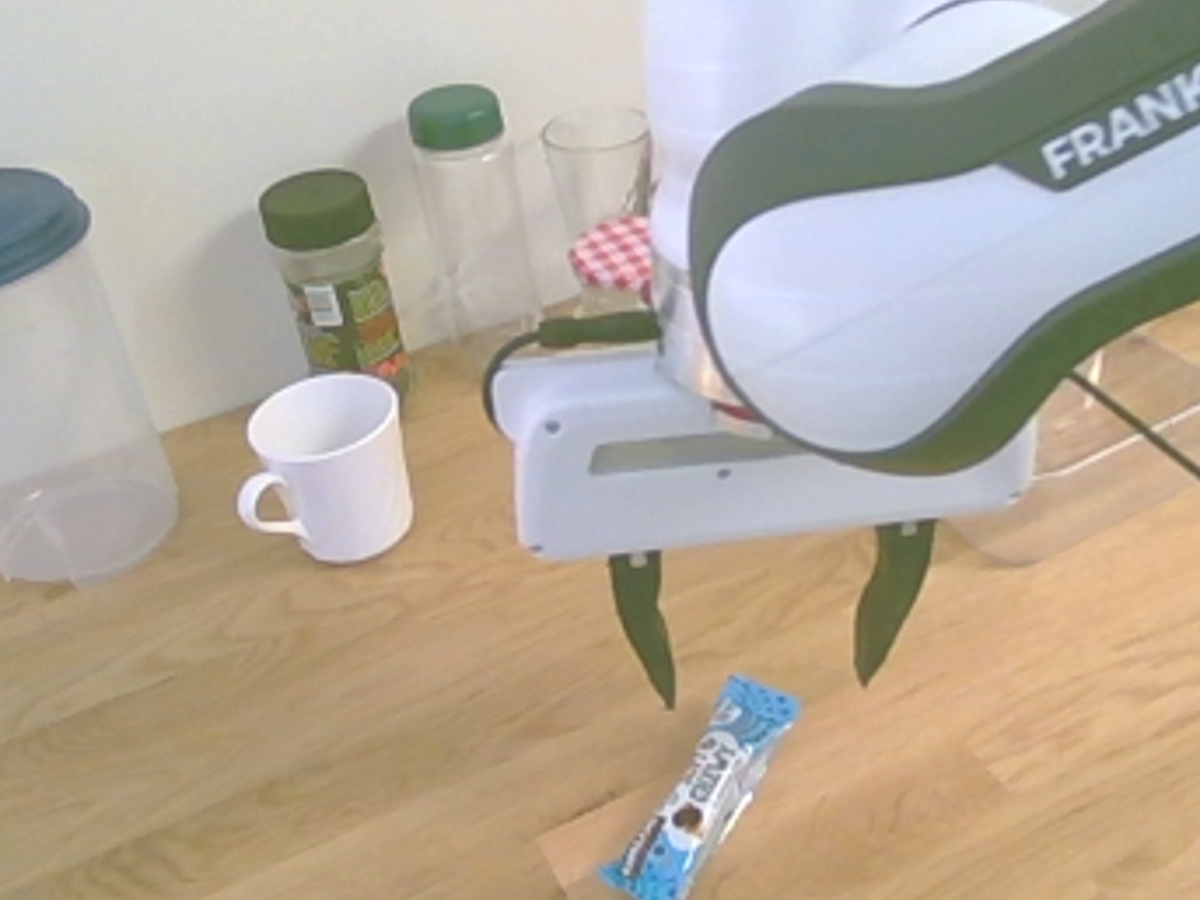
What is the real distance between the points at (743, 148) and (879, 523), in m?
0.248
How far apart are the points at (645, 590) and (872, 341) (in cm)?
26.1
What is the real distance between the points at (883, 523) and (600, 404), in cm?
13.1
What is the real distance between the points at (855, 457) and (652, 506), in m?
0.189
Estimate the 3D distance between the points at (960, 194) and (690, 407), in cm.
21.3
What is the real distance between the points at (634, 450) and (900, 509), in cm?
10.8
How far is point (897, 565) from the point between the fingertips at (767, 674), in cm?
8.4
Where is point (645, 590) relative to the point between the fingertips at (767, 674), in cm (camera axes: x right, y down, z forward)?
-5.0, -4.2, -5.4
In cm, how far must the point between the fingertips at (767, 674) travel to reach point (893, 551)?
8.9
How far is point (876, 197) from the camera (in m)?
0.296
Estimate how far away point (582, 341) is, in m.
0.481
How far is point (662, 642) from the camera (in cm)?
56.4
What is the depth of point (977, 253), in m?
0.291
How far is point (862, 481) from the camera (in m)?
0.519
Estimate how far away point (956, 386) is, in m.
0.308
